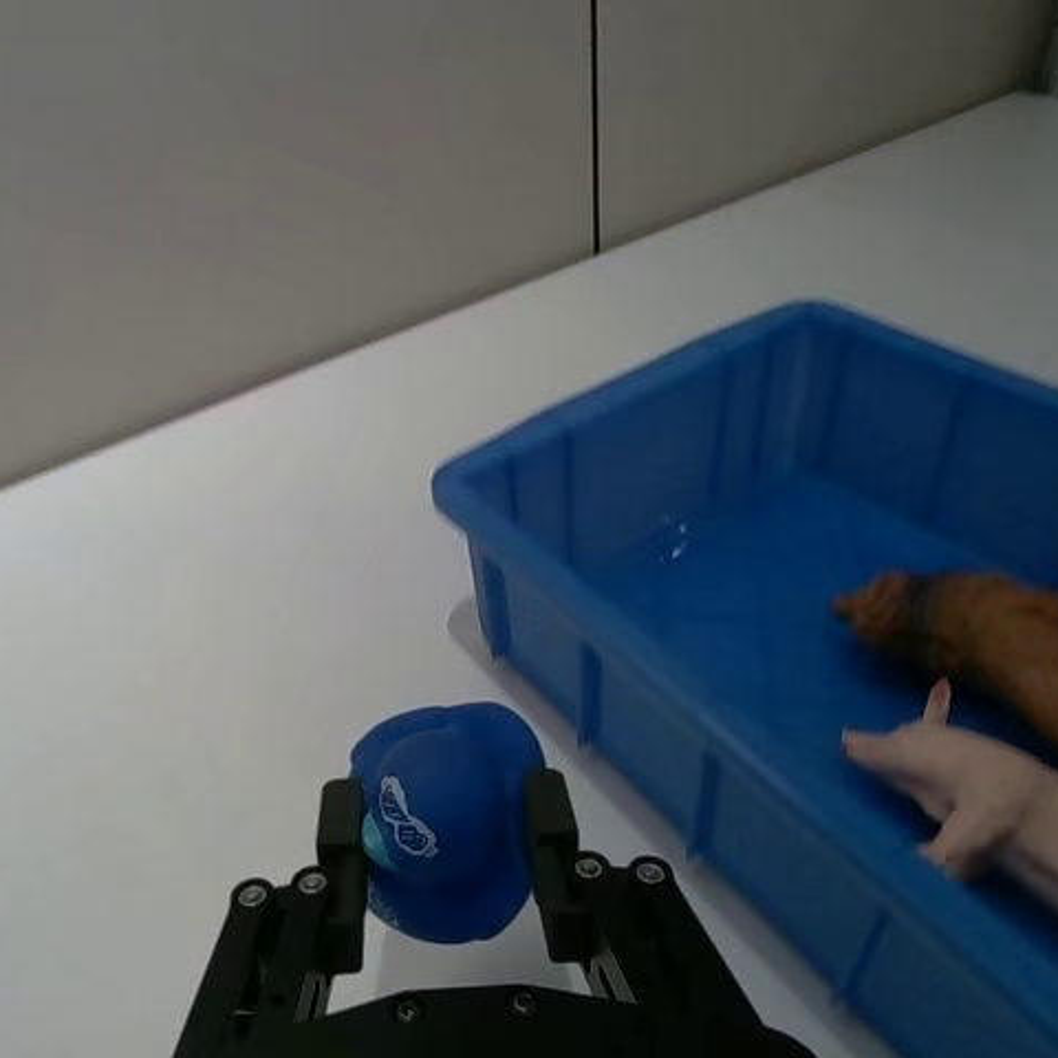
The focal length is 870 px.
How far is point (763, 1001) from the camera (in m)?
0.205
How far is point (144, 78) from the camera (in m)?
0.374
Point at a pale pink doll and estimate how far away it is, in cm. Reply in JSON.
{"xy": [997, 794], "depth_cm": 20.4}
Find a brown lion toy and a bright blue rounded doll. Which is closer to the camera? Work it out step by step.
Brown lion toy: pixel (997, 638), depth ≈ 23.5 cm
Bright blue rounded doll: pixel (441, 821), depth ≈ 16.2 cm
Depths: 16.2 < 23.5
Closer to the camera: bright blue rounded doll
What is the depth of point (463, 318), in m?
0.495
